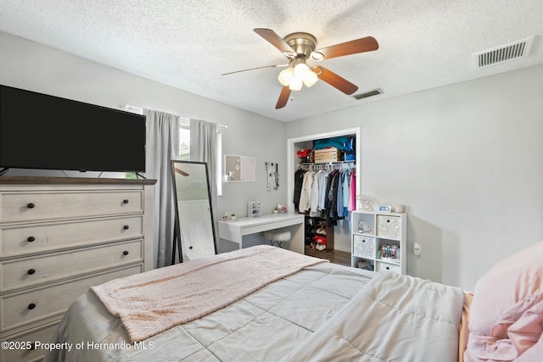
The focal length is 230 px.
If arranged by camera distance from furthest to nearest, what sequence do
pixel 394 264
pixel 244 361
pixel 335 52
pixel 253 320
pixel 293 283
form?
1. pixel 394 264
2. pixel 335 52
3. pixel 293 283
4. pixel 253 320
5. pixel 244 361

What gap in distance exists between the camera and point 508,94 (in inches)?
95.2

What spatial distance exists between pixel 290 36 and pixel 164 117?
1.68 meters

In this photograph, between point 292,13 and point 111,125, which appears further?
point 111,125

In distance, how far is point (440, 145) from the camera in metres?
2.81

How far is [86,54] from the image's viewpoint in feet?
6.97

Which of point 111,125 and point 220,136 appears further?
point 220,136

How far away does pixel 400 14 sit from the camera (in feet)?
5.26

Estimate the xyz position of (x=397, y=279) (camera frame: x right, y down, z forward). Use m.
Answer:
(0.73, 0.57, 1.35)

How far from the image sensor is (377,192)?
10.8ft

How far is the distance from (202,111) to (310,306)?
2.75 m

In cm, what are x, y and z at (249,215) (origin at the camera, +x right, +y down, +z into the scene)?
(-35, 54, 366)

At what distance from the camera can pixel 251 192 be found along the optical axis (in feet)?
12.3

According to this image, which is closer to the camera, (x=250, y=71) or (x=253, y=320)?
(x=253, y=320)

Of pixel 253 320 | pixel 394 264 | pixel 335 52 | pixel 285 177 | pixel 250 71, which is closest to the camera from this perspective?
pixel 253 320

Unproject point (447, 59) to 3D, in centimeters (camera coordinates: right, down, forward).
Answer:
(164, -113, 218)

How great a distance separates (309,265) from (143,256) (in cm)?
144

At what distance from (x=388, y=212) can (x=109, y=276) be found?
9.92 ft

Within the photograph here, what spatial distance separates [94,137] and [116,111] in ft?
0.96

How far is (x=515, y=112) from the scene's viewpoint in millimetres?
2391

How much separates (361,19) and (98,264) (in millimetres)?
2663

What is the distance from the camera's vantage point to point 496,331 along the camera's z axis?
709mm

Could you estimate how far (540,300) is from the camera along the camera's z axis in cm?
64
